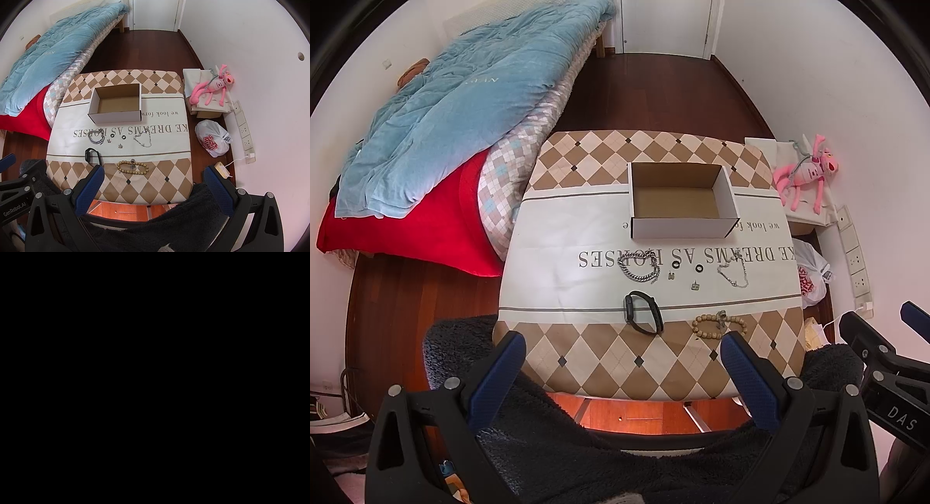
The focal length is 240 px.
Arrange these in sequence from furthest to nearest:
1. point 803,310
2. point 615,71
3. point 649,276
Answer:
point 615,71
point 803,310
point 649,276

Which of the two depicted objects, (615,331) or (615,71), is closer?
(615,331)

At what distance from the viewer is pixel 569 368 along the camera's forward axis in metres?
0.349

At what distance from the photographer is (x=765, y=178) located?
0.477 m

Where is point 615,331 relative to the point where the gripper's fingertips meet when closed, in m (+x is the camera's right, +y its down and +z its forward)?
(-0.008, 0.074, 0.239)

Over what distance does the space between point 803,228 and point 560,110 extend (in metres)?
1.045

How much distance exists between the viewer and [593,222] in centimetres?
44.2

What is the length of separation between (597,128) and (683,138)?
85.5 centimetres

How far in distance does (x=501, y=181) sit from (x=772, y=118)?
148.2 centimetres

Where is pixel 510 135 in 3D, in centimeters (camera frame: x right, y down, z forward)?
(-29.4, -33.9, 51.3)

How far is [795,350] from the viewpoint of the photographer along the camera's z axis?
0.341m

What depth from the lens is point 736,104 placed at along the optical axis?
1.307 meters

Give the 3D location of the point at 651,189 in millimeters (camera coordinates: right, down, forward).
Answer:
(59, -150, 462)

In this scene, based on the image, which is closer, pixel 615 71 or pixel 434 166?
pixel 434 166

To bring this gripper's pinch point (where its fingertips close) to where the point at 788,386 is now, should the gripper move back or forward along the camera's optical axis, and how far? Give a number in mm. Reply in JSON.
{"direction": "back", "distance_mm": 69}

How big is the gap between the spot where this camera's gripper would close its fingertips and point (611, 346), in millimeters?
251

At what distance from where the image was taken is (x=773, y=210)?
446 millimetres

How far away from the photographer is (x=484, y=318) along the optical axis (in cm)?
38.5

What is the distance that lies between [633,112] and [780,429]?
154.5cm

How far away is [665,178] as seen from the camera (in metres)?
0.443

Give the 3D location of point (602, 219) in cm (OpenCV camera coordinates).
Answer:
(-3.7, -8.2, 44.3)

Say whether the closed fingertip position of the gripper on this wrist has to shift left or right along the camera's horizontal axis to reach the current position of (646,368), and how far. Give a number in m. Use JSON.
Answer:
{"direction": "right", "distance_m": 0.039}

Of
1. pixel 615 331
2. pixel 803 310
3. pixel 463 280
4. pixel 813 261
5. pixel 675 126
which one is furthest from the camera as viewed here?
pixel 675 126

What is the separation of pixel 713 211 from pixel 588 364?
36.2cm

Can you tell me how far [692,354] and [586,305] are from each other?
0.192 m

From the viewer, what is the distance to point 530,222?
44.6 cm
